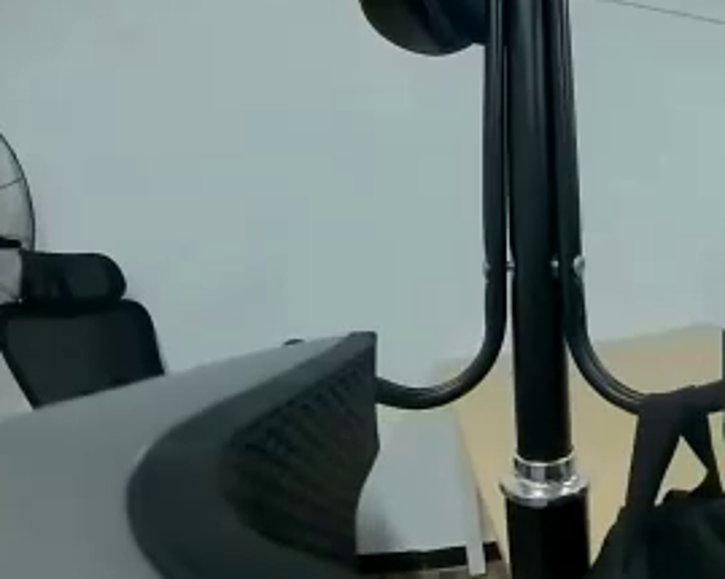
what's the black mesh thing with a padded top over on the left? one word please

chair

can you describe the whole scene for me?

it's an indoor room with a plain pale wall, and a black stand with curved arms rises on the right with something black hanging from it. a grey and black object with a ribbed side fills the lower left up close. behind it on the left there's a black office chair and part of a round fan.

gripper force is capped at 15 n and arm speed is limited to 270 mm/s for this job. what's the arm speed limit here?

270 mm/s

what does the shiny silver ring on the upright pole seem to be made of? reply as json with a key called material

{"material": "metal"}

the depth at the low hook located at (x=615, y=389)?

17.9cm

